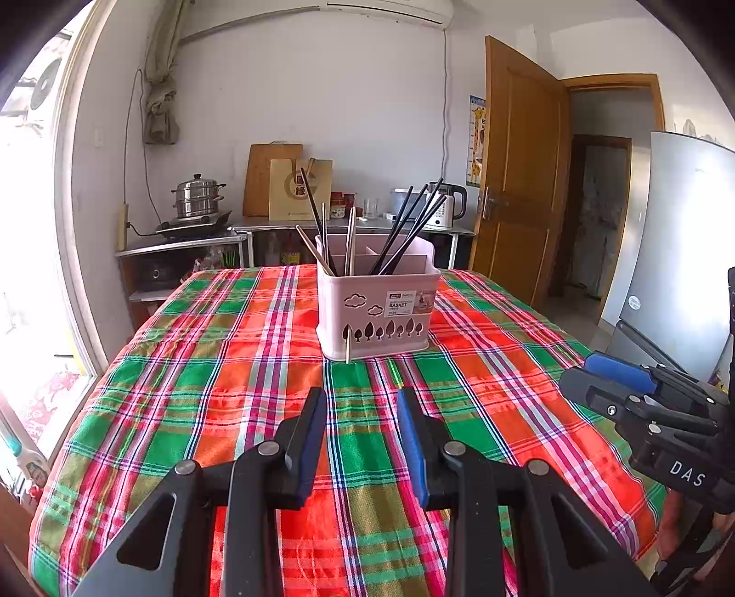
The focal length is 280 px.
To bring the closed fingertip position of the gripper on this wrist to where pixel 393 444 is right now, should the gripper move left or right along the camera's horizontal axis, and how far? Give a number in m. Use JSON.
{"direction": "right", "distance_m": 0.027}

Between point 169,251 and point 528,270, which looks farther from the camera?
point 528,270

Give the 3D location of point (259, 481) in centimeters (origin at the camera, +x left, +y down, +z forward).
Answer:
(2.7, 4.2, 6.2)

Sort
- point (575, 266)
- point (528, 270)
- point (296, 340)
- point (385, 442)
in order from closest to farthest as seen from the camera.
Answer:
point (385, 442) → point (296, 340) → point (528, 270) → point (575, 266)

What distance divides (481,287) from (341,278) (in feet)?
1.488

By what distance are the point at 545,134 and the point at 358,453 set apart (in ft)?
6.407

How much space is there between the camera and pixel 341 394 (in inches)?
11.67

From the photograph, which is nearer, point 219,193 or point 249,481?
point 249,481

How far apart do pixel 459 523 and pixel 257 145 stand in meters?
1.756

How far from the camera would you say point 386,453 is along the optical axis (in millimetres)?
230

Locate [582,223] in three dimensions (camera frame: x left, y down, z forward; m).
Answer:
(-2.697, -1.210, 2.555)

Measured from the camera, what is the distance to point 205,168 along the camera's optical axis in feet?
4.265

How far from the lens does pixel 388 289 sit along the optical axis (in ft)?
1.080

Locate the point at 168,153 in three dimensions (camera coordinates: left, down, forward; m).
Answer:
(1.184, -1.018, 1.169)

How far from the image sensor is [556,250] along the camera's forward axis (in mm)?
1644

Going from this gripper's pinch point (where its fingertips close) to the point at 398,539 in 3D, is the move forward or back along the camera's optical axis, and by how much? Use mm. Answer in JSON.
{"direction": "forward", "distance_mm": 26}

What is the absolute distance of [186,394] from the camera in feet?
0.853

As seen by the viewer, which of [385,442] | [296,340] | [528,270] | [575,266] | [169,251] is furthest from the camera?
[575,266]

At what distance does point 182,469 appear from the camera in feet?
0.203

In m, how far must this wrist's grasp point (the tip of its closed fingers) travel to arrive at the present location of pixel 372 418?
0.150

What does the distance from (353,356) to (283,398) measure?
10.9 cm

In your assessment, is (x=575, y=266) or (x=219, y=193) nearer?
(x=219, y=193)

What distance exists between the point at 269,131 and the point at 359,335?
1570mm

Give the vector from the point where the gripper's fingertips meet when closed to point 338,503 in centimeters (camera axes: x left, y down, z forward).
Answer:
(1.9, 10.4, 5.3)

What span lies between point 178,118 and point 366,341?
72.27 inches

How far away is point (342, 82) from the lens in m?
1.234

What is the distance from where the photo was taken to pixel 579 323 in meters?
2.214
